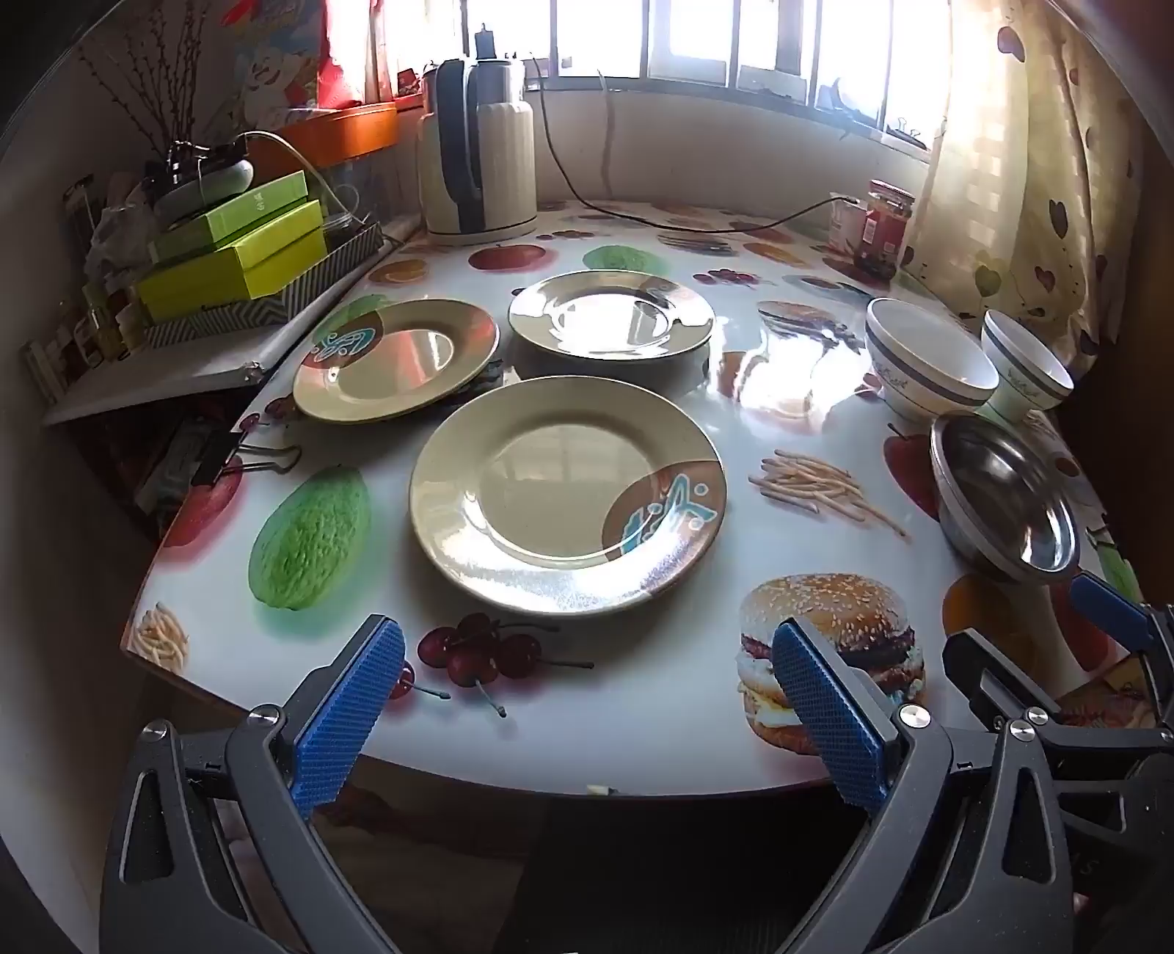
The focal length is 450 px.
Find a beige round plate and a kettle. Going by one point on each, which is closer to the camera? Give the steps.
Beige round plate: pixel (560, 494), depth ≈ 21.3 cm
Kettle: pixel (486, 117), depth ≈ 35.5 cm
Depths: 21.3 < 35.5
Closer to the camera: beige round plate
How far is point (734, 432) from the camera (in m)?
0.25
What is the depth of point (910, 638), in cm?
15.9
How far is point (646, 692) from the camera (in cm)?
15.4
